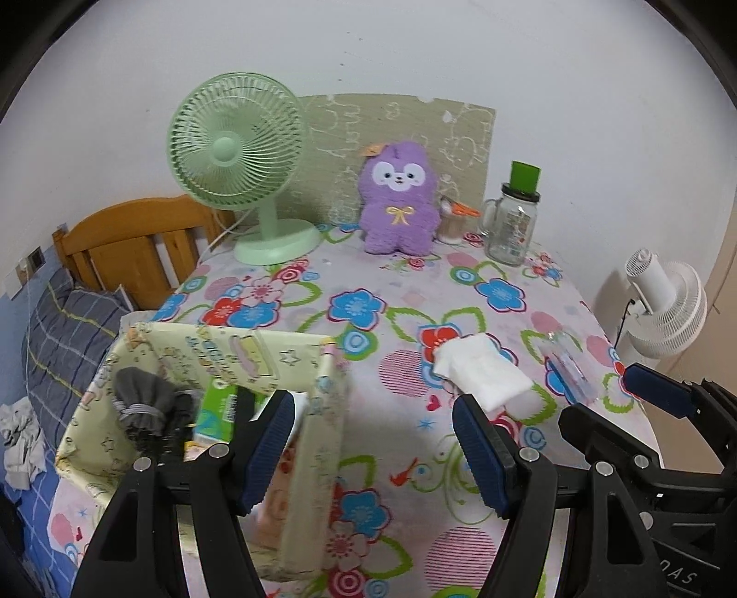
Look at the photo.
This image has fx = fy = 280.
Distance of the purple plush toy at [398, 202] from the lens in inches? A rough figure will do. Answer: Maybe 17 inches.
depth check: the grey sock at [147, 405] vs the table at [395, 405], which is farther Answer: The table, by depth.
What is the Euclidean distance between the pale yellow fabric box at [318, 400] and the table at [395, 405] in inches? A rough figure will do. Answer: Close to 5 inches.
How much farther from the camera is pixel [550, 258] than the pale yellow fabric box at [318, 400] in inches? A rough figure will do. Answer: Something like 14 inches.
